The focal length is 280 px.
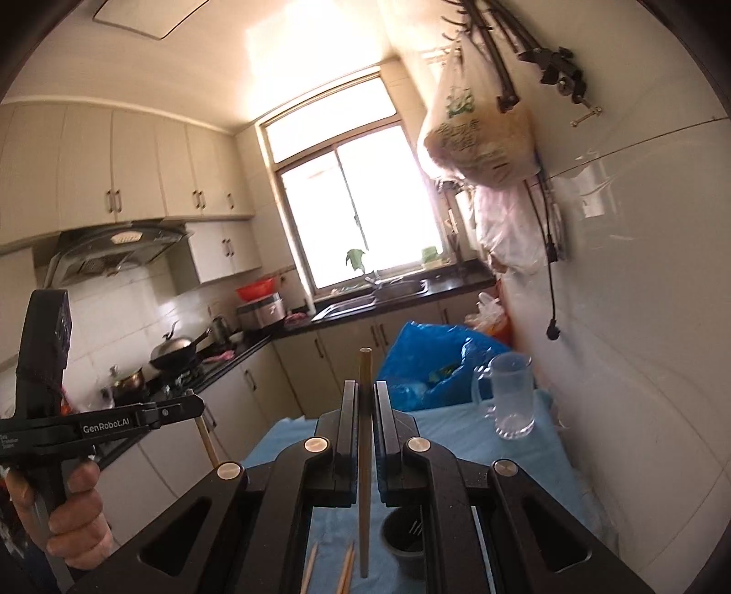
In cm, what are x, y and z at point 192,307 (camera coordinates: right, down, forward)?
(-125.1, -7.0, 182.5)

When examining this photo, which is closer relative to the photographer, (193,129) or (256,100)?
(193,129)

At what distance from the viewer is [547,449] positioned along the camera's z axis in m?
0.371

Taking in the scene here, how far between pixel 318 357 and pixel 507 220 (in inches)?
56.01

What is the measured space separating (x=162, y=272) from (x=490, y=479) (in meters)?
2.118

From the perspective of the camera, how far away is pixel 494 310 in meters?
1.161

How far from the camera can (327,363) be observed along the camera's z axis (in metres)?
1.762

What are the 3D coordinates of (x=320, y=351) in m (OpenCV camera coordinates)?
(-0.248, 0.220, 1.749)

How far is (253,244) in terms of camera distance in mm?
2216

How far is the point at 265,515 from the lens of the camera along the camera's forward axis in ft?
0.170

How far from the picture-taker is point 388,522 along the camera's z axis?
0.883 ft

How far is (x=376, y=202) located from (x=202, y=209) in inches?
50.25

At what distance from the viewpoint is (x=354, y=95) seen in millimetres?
1787

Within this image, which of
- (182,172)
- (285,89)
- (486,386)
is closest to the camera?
(486,386)

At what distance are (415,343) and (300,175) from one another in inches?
74.69

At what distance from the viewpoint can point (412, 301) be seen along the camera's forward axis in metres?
1.517

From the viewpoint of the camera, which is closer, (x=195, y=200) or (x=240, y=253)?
(x=195, y=200)

